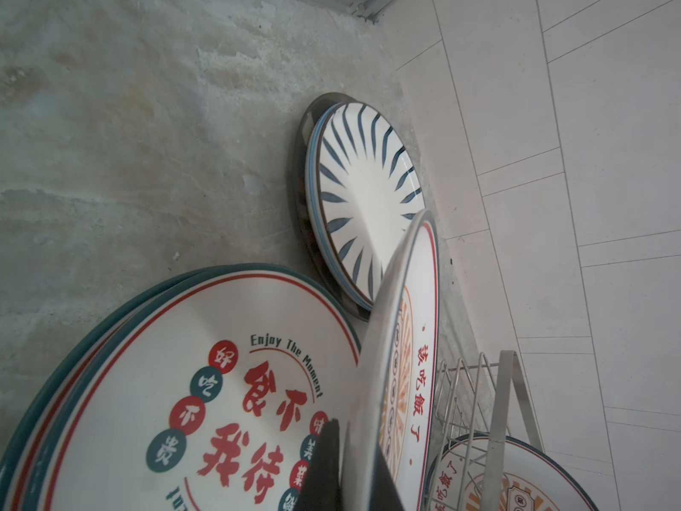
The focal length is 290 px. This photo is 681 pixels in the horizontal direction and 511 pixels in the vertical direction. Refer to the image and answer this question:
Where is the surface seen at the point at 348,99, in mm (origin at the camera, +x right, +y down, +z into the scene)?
(8, -143, 288)

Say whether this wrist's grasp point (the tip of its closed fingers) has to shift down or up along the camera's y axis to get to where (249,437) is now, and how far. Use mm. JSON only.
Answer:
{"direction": "down", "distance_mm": 52}

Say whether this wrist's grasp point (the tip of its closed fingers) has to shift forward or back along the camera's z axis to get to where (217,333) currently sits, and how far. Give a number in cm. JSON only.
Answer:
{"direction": "forward", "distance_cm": 7.0}

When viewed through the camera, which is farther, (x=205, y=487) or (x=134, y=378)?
(x=205, y=487)

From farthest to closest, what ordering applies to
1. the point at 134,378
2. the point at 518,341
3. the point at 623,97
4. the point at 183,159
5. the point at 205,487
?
the point at 518,341 > the point at 623,97 > the point at 183,159 > the point at 205,487 > the point at 134,378

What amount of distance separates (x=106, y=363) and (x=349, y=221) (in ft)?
0.64

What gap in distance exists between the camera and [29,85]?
134 mm

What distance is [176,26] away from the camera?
194 mm

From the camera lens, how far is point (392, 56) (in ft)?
1.55

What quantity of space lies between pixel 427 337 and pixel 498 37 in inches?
19.18

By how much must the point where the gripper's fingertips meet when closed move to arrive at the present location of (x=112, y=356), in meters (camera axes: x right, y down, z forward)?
(-0.096, -0.015, 0.026)

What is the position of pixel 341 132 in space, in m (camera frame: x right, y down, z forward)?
(0.000, -0.108, 0.274)

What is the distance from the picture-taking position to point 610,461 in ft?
1.91

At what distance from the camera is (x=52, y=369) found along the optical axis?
0.399 ft

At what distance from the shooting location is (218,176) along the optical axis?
198 millimetres

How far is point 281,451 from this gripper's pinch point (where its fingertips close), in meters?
0.13

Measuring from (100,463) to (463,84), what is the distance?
24.04 inches

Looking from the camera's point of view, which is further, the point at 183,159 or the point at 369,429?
the point at 183,159

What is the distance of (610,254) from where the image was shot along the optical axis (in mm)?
473

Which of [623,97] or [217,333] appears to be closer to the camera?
[217,333]

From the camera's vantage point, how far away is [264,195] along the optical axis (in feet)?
0.74

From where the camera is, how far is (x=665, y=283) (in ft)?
1.47

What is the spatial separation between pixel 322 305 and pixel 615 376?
64.3 centimetres

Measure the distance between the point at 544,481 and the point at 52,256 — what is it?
1.545ft

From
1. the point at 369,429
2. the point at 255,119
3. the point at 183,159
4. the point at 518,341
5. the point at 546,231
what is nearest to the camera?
the point at 369,429

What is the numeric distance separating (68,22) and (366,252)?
0.23 meters

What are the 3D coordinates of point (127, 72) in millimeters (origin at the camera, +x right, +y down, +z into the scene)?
(-120, -97, 167)
